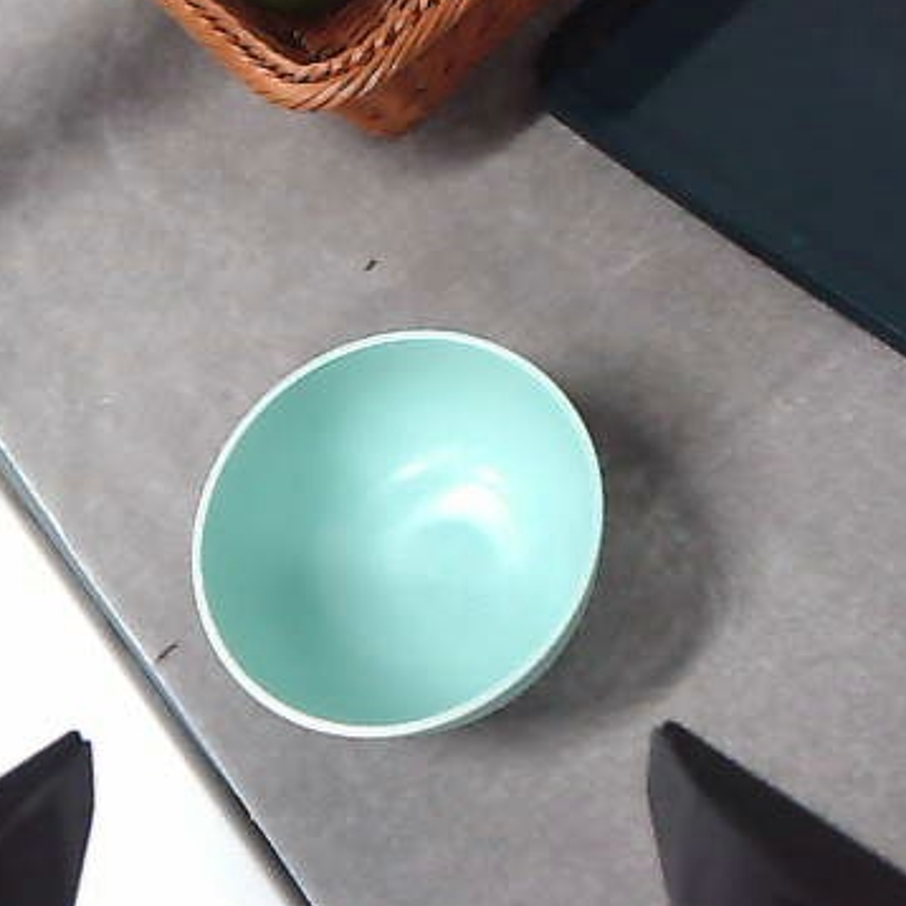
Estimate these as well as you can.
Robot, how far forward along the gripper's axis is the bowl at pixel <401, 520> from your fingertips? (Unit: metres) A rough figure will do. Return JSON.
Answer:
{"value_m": 0.24}
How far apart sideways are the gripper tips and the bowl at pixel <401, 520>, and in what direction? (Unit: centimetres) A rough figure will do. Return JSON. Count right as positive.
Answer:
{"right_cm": 1}
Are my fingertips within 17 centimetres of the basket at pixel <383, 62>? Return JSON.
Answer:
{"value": false}
